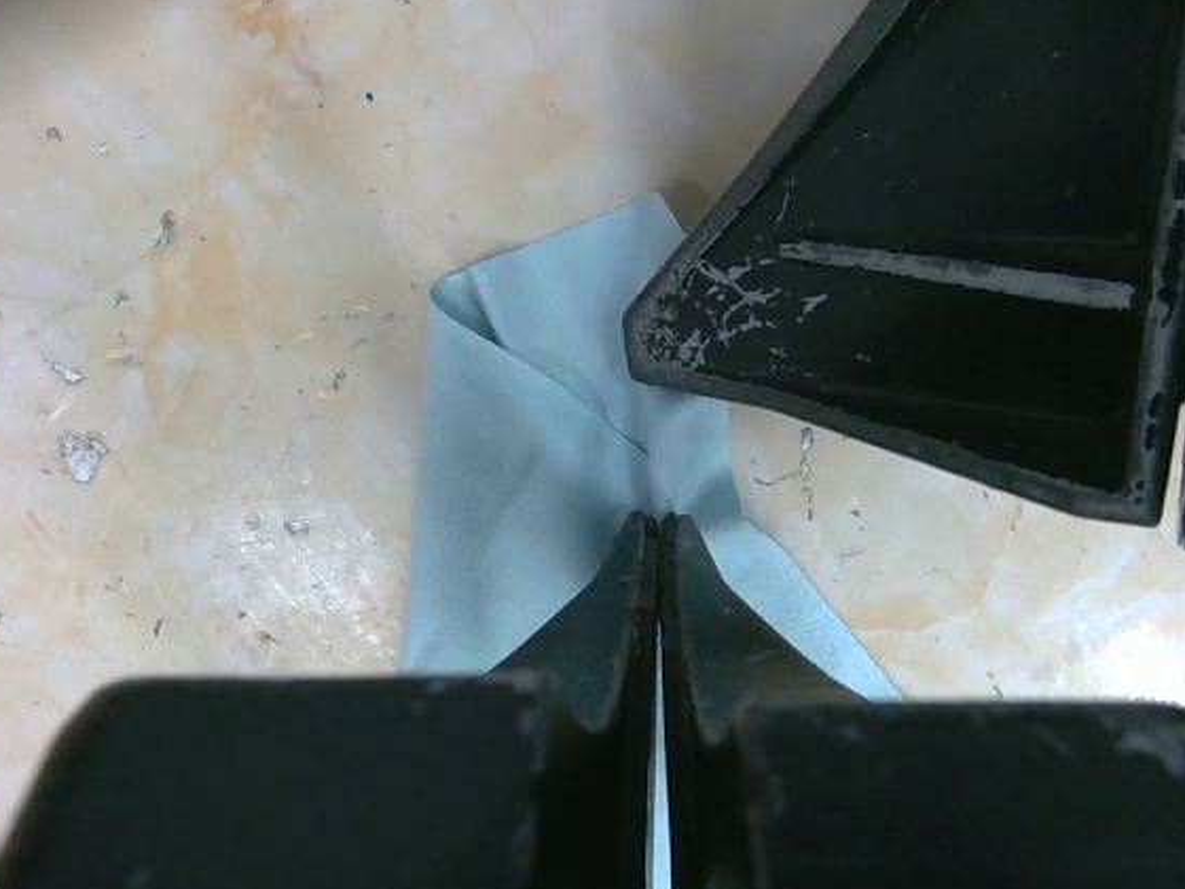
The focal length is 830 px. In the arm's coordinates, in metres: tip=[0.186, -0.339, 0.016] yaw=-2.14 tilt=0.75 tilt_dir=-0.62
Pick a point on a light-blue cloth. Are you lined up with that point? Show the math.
Light-blue cloth: at (547, 445)
Where the gripper would land if it went straight down: (662, 532)
Error right in the image ≈ -0.020 m
Error up in the image ≈ 0.017 m
Image right, in the arm's axes = (cos(yaw), sin(yaw)) = (cos(-2.14), sin(-2.14)) = (-0.539, -0.842)
Image up, in the arm's axes = (-sin(yaw), cos(yaw)) = (0.842, -0.539)
Move = error right × image right + error up × image up = -0.020 × (-0.539, -0.842) + 0.017 × (0.842, -0.539) = (0.025, 0.008) m
Goal = tip + move = (0.186, -0.339) + (0.025, 0.008) = (0.211, -0.331) m
Length of the move = √(0.025² + 0.008²) = 0.026 m
Lined up (within 0.02 m)? 0.026 ≥ 0.02, so no
